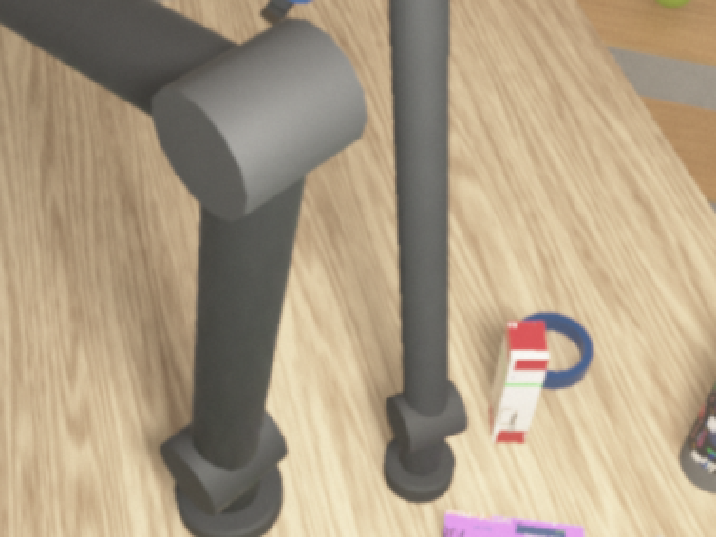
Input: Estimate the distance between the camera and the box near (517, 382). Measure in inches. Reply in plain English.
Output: Close to 44.5in.
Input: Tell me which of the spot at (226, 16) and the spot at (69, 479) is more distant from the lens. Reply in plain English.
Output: Farther: the spot at (226, 16)
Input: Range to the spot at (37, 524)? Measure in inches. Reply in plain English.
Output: Somewhere near 45.2in.
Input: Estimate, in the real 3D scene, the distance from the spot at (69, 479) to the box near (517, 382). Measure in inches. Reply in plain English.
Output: Estimated: 20.0in.
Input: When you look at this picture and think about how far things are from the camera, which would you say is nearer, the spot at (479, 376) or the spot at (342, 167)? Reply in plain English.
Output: The spot at (479, 376), it seems.
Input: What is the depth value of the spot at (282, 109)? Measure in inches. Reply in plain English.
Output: Depth: 24.0in.
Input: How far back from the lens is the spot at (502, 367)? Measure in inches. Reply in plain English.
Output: Roughly 45.6in.
